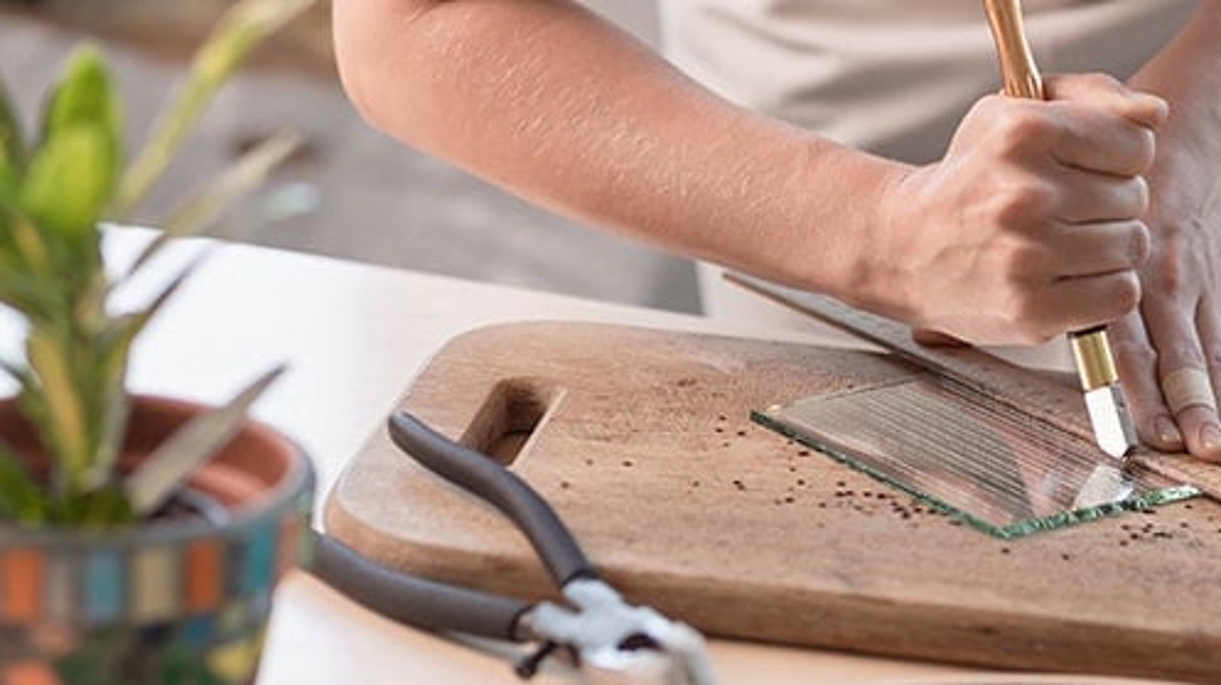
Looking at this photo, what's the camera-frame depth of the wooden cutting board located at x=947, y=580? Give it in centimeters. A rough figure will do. 141 centimeters or so.
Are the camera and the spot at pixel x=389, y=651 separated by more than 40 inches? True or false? true
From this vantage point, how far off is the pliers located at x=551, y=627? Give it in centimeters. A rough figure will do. Approximately 134 centimeters.
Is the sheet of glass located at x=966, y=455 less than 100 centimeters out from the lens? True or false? false
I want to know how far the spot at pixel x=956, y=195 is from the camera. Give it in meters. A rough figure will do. The spot at pixel x=956, y=195 sits about 1.61 meters away.
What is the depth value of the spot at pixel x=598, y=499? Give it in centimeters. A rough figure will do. Close to 146 centimeters.
